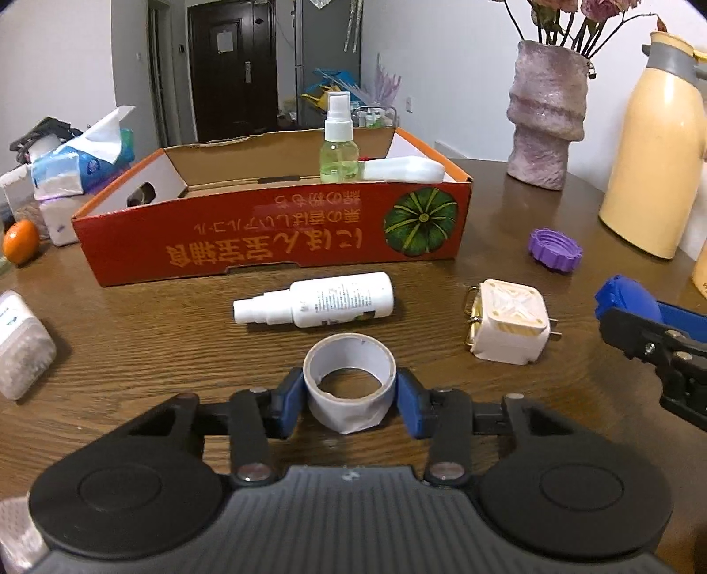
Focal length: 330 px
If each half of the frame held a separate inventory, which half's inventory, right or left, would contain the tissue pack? Left.
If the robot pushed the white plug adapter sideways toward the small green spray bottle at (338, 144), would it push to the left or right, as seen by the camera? Left.
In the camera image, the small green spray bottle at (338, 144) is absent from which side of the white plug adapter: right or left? Right.
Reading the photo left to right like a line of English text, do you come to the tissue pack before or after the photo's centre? Before.
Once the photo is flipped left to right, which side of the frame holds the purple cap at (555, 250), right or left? Left.
